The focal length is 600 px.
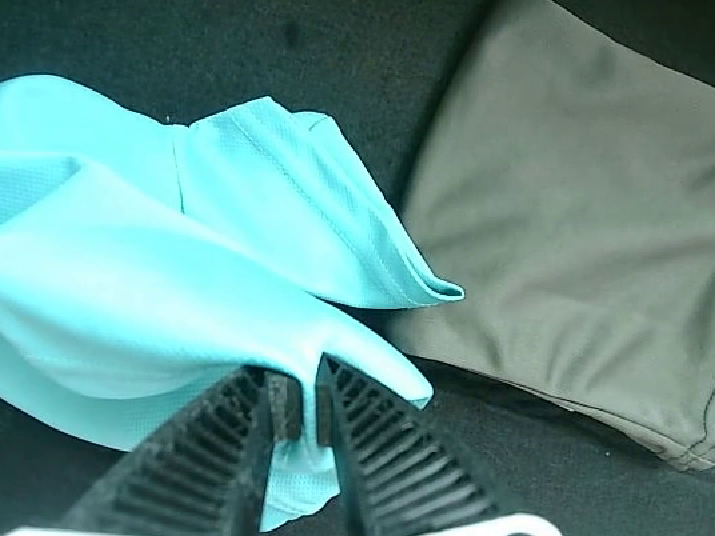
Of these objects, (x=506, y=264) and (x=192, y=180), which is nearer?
(x=192, y=180)

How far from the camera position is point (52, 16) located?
233mm

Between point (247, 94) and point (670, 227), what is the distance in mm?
198

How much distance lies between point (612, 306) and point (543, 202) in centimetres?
5.6

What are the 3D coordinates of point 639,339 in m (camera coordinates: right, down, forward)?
(0.126, 0.032, 0.279)

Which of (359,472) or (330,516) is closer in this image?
(359,472)

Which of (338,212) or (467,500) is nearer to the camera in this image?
(467,500)

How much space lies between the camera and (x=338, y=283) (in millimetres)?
210

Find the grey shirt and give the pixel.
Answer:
(578, 219)

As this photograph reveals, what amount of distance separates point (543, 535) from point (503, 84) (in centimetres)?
22.3

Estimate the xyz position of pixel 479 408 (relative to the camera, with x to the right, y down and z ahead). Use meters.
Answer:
(0.055, 0.063, 0.275)

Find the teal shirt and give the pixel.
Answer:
[112,259]

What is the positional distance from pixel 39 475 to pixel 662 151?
0.989ft

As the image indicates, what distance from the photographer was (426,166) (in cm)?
25.9

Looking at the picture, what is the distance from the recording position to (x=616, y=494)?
28.9 cm

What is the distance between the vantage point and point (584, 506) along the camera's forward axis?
28.6cm

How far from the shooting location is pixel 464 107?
0.865 ft

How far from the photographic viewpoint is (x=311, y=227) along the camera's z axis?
20.8 centimetres

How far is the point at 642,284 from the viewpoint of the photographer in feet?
0.920
